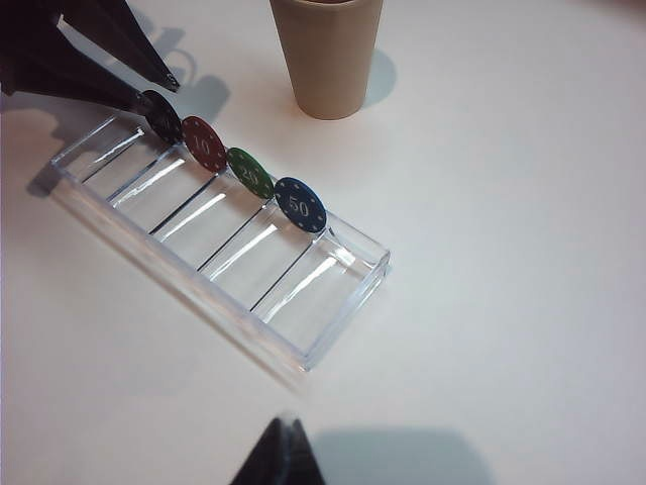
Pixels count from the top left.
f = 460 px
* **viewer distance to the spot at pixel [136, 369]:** 24cm
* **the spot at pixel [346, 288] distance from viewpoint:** 26cm
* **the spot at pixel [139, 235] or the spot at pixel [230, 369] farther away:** the spot at pixel [139, 235]
